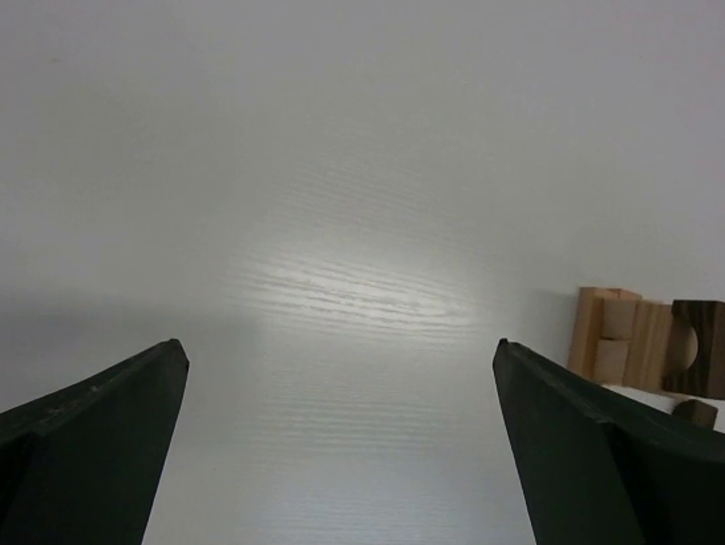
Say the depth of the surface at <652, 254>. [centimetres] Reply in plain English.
It's 43.1 centimetres away.
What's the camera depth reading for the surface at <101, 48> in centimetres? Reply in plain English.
28.8 centimetres, roughly.
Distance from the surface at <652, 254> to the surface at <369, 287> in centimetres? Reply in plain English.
Close to 25.5 centimetres.
